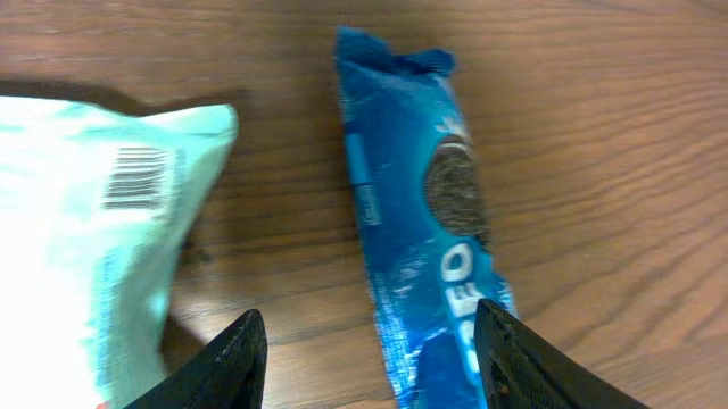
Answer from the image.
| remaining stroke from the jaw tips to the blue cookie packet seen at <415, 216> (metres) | 0.042 |
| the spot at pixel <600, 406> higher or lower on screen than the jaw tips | lower |
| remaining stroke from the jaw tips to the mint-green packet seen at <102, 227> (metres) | 0.012 |
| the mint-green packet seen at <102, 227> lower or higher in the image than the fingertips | higher |
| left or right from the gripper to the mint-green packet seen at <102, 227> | left |
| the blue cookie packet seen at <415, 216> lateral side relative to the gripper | right |
